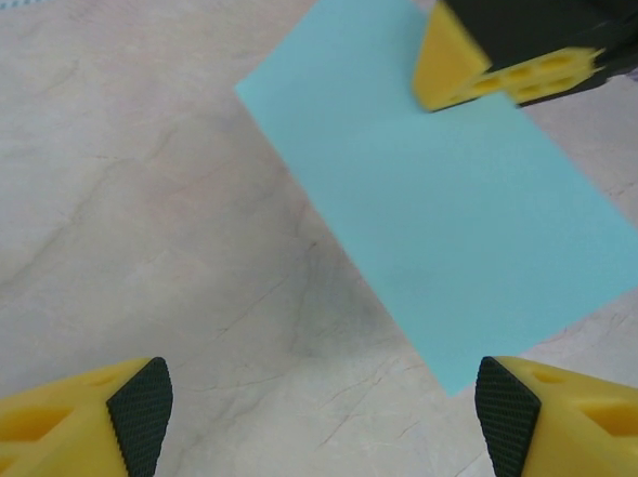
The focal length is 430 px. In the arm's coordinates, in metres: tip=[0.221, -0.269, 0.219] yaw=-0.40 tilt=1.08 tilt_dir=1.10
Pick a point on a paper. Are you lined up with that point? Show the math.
Paper: at (487, 244)
Where the gripper would land if lowered straight down: (276, 468)
Offset right in the picture ≈ 0.074 m
Offset up in the picture ≈ 0.065 m
Picture right, in the arm's axes = (cos(yaw), sin(yaw)) = (cos(-0.40), sin(-0.40)) = (0.921, -0.389)
Picture up, in the arm's axes = (-sin(yaw), cos(yaw)) = (0.389, 0.921)
Move = offset right × picture right + offset up × picture up = 0.074 × (0.921, -0.389) + 0.065 × (0.389, 0.921) = (0.093, 0.031) m
New position = tip + move = (0.221, -0.269) + (0.093, 0.031) = (0.314, -0.238) m
Distance to move = √(0.093² + 0.031²) = 0.098 m
Lined up (within 0.02 m)? 0.098 ≥ 0.02, so no
